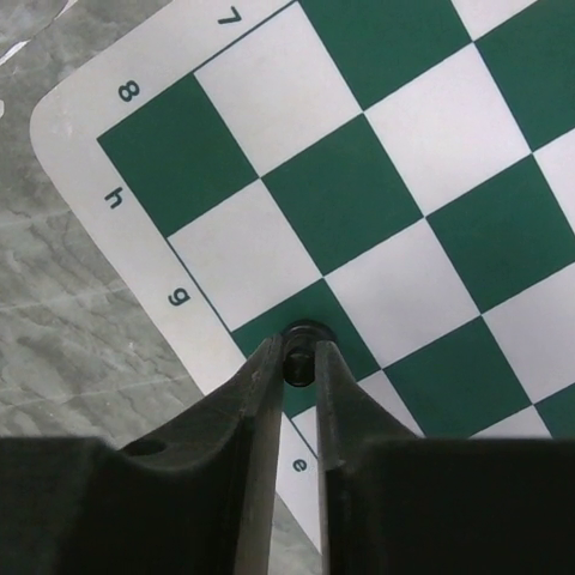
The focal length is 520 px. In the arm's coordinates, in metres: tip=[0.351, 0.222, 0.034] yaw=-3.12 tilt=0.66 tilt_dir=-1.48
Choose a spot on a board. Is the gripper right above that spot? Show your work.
Board: pixel (568, 203)
Where the gripper would land: (305, 325)
Gap right in the image: about 0.081 m
Gap up in the image: about 0.041 m
Image right, in the arm's axes = (cos(yaw), sin(yaw)) = (cos(-3.12), sin(-3.12)) = (-1.000, -0.022)
Image up, in the arm's axes = (-sin(yaw), cos(yaw)) = (0.022, -1.000)
Move = gap right * image right + gap up * image up = 0.081 * (-1.000, -0.022) + 0.041 * (0.022, -1.000) = (-0.080, -0.043) m
New position = tip + move = (0.351, 0.222) + (-0.080, -0.043) = (0.271, 0.179) m
Length of the move = sqrt((-0.080)^2 + (-0.043)^2) = 0.091 m
Lined up (within 0.02 m)? 0.091 >= 0.02, so no
